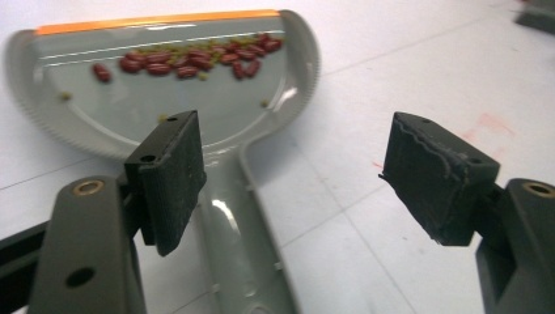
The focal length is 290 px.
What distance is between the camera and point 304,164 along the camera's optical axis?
0.568ft

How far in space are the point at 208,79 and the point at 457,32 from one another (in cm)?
24.2

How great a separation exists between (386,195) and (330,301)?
0.070 m

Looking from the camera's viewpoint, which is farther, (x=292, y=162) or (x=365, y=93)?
(x=365, y=93)

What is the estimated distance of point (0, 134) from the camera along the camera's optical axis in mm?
154

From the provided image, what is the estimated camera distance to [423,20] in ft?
0.895

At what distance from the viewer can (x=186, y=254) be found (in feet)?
0.448

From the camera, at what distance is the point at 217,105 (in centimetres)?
18.8

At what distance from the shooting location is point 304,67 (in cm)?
21.1

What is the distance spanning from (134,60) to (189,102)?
4.8 cm

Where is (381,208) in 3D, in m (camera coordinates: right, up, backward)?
(0.060, -0.030, -0.164)

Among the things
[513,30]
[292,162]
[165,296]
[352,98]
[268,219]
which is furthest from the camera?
[513,30]

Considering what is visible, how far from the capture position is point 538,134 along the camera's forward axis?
0.215 meters

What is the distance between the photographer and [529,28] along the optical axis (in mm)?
294

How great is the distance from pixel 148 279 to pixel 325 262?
0.277 ft

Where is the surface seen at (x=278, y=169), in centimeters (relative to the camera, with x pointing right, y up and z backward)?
(0.0, -0.7, -16.9)

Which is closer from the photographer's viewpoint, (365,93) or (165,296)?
(165,296)

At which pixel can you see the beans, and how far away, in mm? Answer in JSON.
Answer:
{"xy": [196, 59], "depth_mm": 196}
